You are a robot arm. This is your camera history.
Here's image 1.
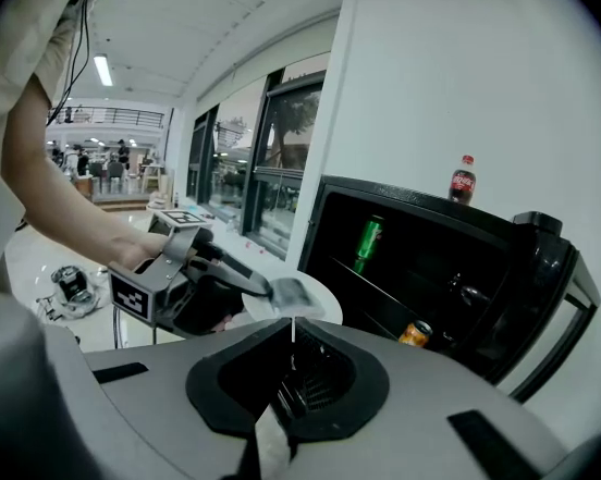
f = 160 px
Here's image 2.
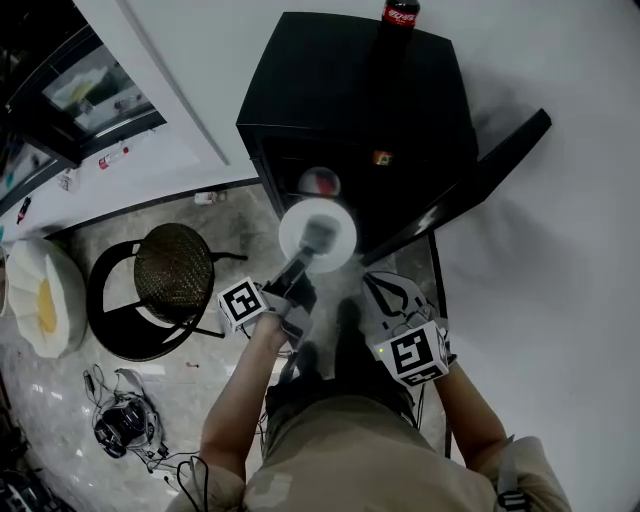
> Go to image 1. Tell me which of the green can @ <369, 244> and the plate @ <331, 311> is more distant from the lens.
the green can
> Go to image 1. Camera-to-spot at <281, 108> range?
about 125.8 centimeters
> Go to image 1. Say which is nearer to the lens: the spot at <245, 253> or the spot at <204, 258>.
the spot at <204, 258>
